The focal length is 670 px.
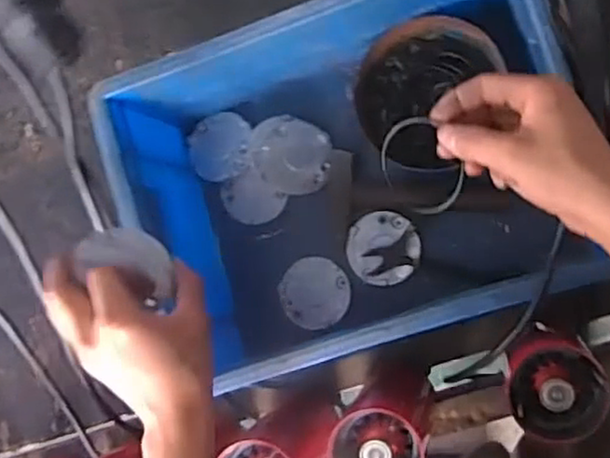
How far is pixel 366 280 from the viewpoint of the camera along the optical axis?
0.69 m

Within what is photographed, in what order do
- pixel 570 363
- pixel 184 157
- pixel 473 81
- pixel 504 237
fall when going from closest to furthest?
1. pixel 473 81
2. pixel 570 363
3. pixel 504 237
4. pixel 184 157

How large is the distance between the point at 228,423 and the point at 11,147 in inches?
16.21

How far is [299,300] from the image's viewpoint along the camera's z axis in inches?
27.96

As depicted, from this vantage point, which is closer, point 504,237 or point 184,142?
point 504,237

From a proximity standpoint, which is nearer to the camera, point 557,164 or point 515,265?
point 557,164

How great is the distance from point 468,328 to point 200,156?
339mm

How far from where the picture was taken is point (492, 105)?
44.5 cm

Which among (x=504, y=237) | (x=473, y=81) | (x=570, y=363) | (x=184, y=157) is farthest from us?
(x=184, y=157)

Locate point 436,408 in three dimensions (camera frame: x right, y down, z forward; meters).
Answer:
(0.138, 0.187, 0.680)

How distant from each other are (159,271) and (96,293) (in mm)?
61

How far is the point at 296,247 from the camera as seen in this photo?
2.371 ft

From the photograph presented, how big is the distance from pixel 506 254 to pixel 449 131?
0.895 ft

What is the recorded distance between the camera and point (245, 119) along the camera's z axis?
73.2 centimetres

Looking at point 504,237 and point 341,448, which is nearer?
point 341,448

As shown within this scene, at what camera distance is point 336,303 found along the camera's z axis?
2.297ft

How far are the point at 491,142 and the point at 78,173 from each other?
0.34m

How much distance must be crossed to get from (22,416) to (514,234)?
609 millimetres

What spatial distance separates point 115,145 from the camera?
63.9cm

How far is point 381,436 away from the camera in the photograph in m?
0.55

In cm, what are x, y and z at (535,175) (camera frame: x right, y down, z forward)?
(13.9, -3.2, 39.1)

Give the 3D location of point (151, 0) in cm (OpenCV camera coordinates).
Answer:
(-16.8, -25.4, 78.0)

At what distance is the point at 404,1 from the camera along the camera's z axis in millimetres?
592
